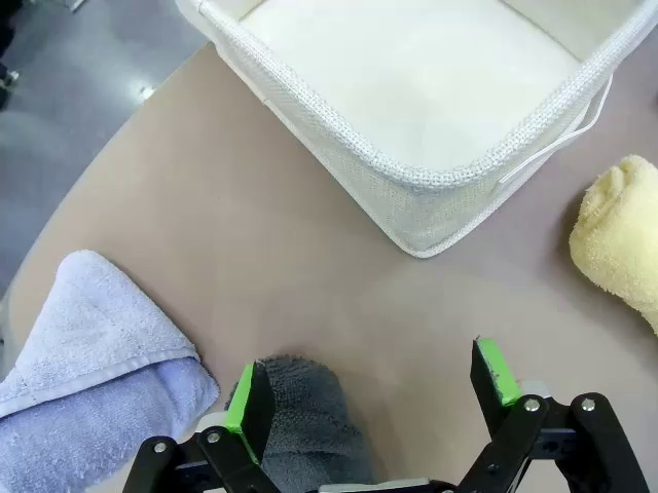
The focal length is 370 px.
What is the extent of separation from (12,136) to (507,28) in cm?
280.1

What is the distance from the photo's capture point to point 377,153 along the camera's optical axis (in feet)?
0.358

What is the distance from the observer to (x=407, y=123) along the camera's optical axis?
0.248 meters

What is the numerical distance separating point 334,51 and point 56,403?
0.309m

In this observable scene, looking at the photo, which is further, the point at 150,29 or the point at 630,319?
the point at 150,29

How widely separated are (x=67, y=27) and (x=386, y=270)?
2.891 meters

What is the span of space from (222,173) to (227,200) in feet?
0.078

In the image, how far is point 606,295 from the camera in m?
0.204

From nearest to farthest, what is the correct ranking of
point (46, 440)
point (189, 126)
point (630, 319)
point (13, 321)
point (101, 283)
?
point (46, 440)
point (630, 319)
point (101, 283)
point (189, 126)
point (13, 321)

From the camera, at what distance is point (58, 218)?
1.068 feet

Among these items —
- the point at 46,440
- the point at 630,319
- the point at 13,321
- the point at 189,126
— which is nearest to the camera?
the point at 46,440

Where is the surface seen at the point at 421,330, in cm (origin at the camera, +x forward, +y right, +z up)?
(23.3, 6.1, -5.2)

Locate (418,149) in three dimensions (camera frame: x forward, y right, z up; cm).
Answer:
(24.4, 6.3, 6.9)

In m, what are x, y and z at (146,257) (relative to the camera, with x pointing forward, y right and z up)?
(0.289, -0.152, -0.006)

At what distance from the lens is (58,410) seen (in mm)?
149

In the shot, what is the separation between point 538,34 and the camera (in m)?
0.232

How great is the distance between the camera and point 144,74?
4.836 ft

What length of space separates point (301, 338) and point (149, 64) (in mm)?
1754

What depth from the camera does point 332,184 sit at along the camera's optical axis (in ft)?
0.846

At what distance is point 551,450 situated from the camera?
0.265ft

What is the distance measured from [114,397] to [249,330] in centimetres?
10.8

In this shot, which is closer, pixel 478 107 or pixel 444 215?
pixel 444 215

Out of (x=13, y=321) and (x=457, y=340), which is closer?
(x=457, y=340)
